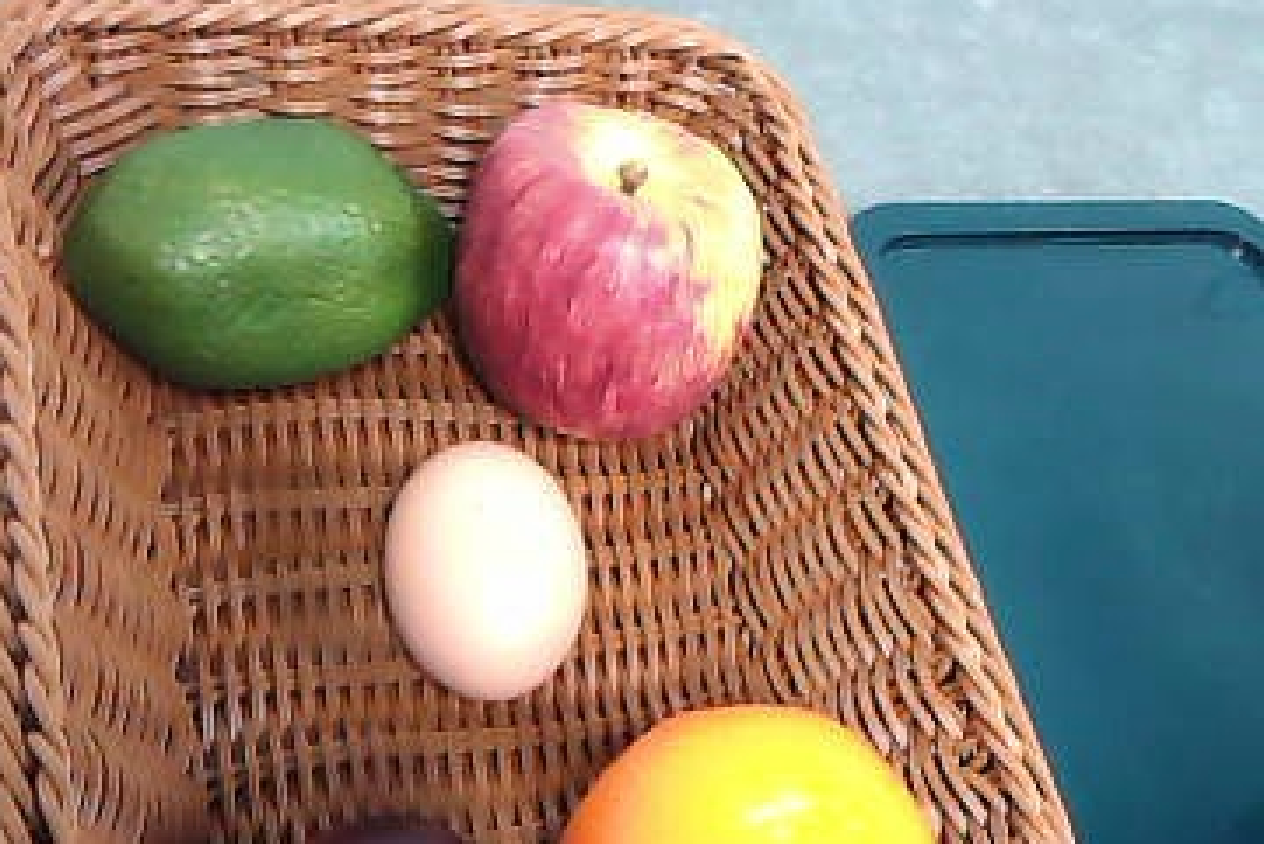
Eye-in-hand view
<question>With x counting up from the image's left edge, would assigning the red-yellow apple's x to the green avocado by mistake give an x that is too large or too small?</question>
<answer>too large</answer>
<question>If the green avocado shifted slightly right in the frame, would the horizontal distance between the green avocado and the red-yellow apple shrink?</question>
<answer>yes</answer>
